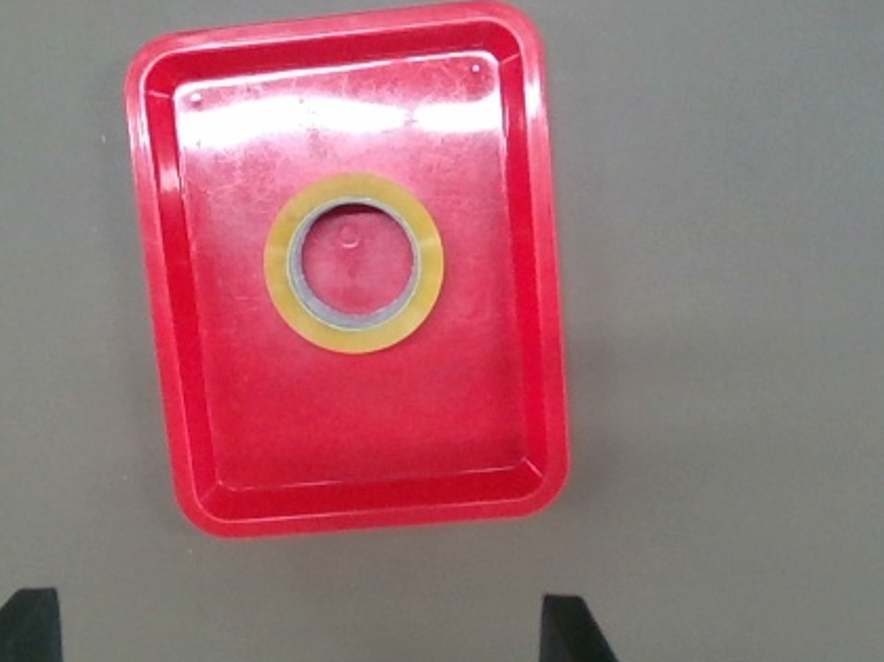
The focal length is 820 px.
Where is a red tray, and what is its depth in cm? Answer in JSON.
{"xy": [311, 424], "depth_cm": 57.2}
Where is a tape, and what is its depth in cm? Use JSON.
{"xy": [336, 329], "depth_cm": 51.4}
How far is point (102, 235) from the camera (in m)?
0.562
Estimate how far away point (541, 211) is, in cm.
51.9
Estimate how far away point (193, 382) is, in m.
0.558
